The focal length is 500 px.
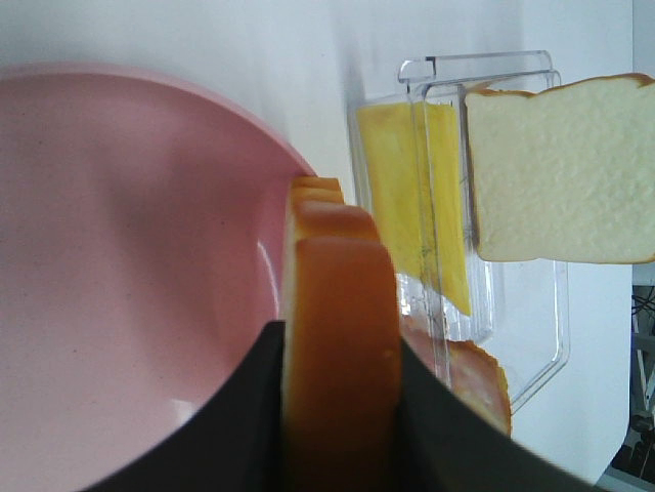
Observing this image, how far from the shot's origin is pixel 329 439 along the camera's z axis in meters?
0.079

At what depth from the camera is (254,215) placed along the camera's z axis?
0.209m

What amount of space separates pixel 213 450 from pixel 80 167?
0.418ft

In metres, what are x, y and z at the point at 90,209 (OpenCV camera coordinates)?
(-0.079, -0.005, 0.171)

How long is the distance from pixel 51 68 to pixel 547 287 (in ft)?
1.023

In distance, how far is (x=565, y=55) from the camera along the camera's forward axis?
1.356 ft

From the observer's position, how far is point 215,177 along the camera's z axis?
7.81 inches

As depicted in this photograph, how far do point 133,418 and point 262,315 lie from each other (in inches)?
2.41

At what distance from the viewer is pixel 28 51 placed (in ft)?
0.528

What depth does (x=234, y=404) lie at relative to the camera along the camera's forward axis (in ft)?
0.268

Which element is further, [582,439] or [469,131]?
[582,439]

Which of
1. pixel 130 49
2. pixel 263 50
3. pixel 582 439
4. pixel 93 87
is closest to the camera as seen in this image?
pixel 93 87

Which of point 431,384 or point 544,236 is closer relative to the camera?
point 431,384

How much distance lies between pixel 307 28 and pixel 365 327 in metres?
0.188

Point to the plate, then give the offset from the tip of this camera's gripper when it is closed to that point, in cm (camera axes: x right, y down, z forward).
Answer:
[124, 257], offset (-7.1, -2.0, 5.9)

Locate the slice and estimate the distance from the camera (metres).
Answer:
(338, 339), 0.080 metres

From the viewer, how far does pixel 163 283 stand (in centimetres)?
18.9

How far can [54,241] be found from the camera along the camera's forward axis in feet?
0.541

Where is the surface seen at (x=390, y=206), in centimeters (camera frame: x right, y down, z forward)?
(3.3, -0.9, 25.7)
